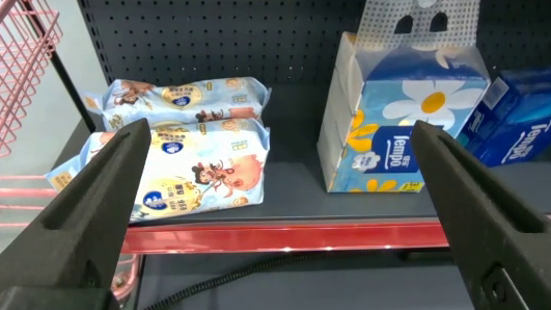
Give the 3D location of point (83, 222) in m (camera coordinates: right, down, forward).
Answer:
(-0.045, 0.016, 0.078)

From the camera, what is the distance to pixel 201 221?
438mm

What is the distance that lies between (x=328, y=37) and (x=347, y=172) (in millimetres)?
249

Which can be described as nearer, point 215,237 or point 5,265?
point 5,265

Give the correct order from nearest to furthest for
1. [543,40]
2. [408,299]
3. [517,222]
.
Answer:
1. [517,222]
2. [543,40]
3. [408,299]

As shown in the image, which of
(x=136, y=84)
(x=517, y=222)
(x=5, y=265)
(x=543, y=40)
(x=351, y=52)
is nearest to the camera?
(x=5, y=265)

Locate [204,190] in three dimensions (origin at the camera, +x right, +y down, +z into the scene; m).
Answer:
(-0.084, 0.043, 0.407)

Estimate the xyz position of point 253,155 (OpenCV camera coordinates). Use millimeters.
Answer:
(-25, 1, 394)

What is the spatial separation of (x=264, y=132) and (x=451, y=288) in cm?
66.5

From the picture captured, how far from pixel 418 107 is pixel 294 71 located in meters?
0.28

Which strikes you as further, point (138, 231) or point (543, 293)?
point (138, 231)

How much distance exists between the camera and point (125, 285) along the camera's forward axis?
759 millimetres

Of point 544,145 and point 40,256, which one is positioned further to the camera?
point 544,145

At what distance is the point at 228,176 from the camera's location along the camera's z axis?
403 millimetres

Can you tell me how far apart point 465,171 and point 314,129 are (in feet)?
1.53

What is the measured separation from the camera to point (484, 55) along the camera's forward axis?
24.80 inches

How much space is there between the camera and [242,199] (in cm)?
43.6

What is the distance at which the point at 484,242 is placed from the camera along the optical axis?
0.09 meters

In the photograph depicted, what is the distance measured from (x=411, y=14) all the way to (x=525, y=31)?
1.283 ft

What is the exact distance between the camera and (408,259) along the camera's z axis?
85.1cm

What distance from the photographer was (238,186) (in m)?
0.42

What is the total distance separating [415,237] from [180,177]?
327mm

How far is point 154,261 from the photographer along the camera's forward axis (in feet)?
2.68
